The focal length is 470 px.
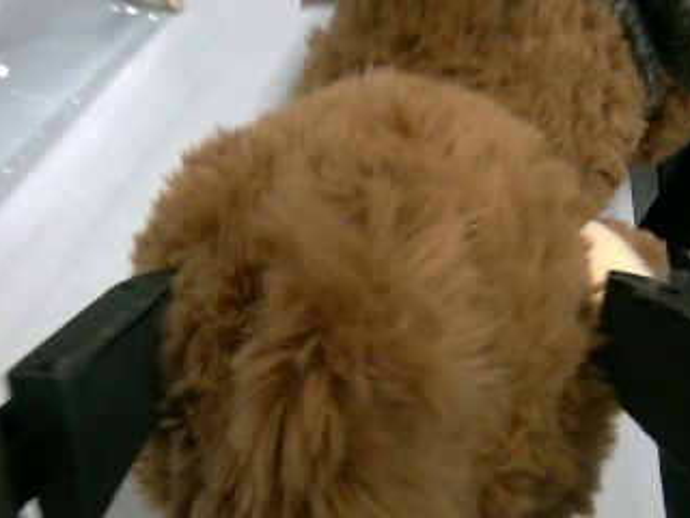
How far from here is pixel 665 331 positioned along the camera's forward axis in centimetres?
7.3

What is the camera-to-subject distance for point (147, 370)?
0.075 m

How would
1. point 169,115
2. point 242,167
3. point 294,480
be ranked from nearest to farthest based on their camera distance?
point 294,480 < point 242,167 < point 169,115

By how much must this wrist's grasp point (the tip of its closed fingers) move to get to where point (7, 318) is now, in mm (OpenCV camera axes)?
(-144, 16, 71)

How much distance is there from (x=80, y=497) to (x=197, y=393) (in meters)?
0.021

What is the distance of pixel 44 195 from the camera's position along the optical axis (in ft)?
0.710

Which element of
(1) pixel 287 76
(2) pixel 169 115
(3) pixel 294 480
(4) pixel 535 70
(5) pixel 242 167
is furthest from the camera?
(1) pixel 287 76

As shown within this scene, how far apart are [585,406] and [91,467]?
8.3 cm

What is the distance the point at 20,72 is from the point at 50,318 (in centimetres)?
15.4

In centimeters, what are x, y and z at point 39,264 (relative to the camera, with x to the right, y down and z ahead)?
(-12.9, 0.2, 19.8)

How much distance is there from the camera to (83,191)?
22.0cm

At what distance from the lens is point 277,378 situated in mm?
71

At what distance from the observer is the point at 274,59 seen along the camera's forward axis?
11.19 inches

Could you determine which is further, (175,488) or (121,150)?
(121,150)

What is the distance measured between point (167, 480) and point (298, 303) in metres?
0.038

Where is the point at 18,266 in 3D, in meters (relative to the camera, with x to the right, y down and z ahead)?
(-0.138, 0.003, 0.196)

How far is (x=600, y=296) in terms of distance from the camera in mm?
92

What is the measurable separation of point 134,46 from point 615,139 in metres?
0.261

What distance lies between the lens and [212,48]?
0.928ft

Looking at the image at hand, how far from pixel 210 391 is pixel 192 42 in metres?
0.269

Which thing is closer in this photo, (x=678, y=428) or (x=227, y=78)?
(x=678, y=428)

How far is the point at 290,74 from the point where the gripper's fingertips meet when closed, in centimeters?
20.6

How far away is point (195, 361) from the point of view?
0.250 ft

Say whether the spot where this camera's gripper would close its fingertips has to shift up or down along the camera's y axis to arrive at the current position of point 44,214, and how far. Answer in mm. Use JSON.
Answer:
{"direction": "up", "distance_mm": 27}

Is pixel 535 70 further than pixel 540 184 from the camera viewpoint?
Yes

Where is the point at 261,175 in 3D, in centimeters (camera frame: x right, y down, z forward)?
(-1.6, -1.6, 8.8)

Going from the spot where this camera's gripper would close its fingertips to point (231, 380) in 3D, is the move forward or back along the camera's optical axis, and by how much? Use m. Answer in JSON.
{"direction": "back", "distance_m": 0.040}
